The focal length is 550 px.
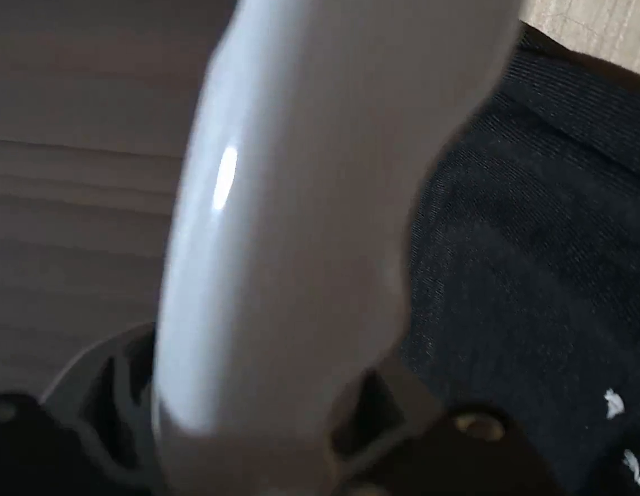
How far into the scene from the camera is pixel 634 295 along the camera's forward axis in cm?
15.7

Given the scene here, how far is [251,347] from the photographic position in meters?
0.074

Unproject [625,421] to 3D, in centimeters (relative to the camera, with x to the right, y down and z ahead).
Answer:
(8.7, 5.1, 16.0)

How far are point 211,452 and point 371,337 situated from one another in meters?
0.028

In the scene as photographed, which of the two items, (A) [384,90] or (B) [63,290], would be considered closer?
(A) [384,90]

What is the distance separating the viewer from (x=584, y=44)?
7.34 inches

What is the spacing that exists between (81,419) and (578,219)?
0.535 feet

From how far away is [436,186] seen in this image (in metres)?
0.308

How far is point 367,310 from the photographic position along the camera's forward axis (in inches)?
2.99

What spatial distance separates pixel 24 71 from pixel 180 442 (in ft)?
4.297

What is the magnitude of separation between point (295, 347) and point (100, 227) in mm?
1472

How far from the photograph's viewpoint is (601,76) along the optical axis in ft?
0.536

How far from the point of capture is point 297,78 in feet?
0.206

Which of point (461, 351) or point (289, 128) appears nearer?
point (289, 128)

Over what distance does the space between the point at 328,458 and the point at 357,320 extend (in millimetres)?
22

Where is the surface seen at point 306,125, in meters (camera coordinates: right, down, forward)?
(-0.001, -0.014, 0.065)

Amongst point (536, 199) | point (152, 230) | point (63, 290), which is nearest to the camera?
point (536, 199)

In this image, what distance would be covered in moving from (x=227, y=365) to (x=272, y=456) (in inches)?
0.64

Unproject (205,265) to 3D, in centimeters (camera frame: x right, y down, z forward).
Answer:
(-1.5, 0.3, 7.1)

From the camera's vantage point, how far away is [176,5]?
1.050 m

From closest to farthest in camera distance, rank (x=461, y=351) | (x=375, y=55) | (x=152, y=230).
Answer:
(x=375, y=55), (x=461, y=351), (x=152, y=230)

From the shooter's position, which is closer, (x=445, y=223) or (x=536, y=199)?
(x=536, y=199)

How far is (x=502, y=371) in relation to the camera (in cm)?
23.8
